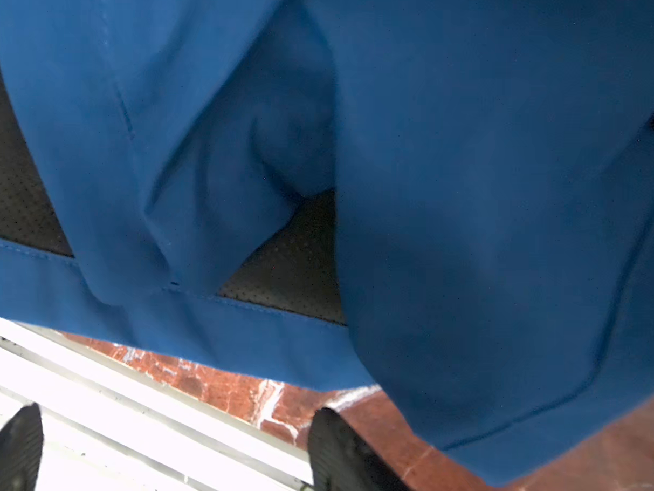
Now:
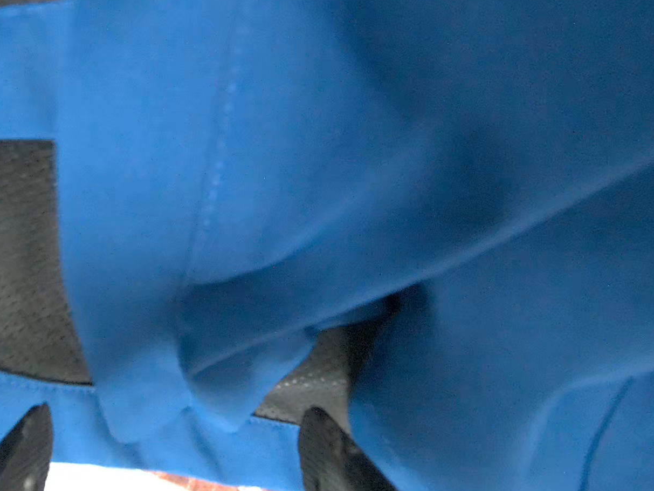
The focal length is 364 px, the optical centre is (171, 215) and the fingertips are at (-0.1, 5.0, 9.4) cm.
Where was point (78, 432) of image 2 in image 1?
[70, 300]
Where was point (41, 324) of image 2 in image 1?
[32, 199]
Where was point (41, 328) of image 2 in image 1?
[32, 203]
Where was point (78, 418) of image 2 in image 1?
[68, 286]
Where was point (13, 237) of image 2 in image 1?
[4, 124]
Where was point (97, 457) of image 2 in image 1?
[90, 327]
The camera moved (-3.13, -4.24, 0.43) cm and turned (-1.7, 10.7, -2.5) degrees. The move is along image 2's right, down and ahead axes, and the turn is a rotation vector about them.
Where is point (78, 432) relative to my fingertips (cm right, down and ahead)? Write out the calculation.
In image 1: (70, 300)
Lens distortion: small
Without the rotation = (70, 300) rotated by (1.7, -10.7, 2.5) degrees = (-11, 288)
Shift in y = 288 - 432 = -144 px
Pixels from centre = 288 - 215 = 73 px
Depth = (focal length * move down - pixels from centre * move ahead) / shift = (364 * (-4.24) - 73 * 0.43) / (-144) = (-1543.36 - 31.39) / (-144) = -1574.75 / (-144) = 10.9 cm
Right of the camera ≈ -2.8 cm
Down from the camera ≈ 6.1 cm
From the fingertips = (right, down, depth) - fingertips = (-2.8, 6.1, 10.9) - (-0.1, 5.0, 9.4) = (-2.7, 1.1, 1.5) cm
If I closed now, would that point be between the fingertips? maybe
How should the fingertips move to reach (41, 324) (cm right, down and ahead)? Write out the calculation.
In image 1: (32, 199)
Lens distortion: small
Without the rotation = (32, 199) rotated by (1.7, -10.7, 2.5) degrees = (-52, 178)
Shift in y = 178 - 324 = -146 px
Pixels from centre = 178 - 215 = -37 px
Depth = (focal length * move down - pixels from centre * move ahead) / shift = (364 * (-4.24) - (-37) * 0.43) / (-146) = (-1543.36 - (-15.91)) / (-146) = -1527.45 / (-146) = 10.5 cm
Right of the camera ≈ -3.7 cm
Down from the camera ≈ 2.9 cm
From the fingertips = (right, down, depth) - fingertips = (-3.7, 2.9, 10.5) - (-0.1, 5.0, 9.4) = (-3.6, -2.1, 1.1) cm
If I closed now, would that point be between the fingertips? no
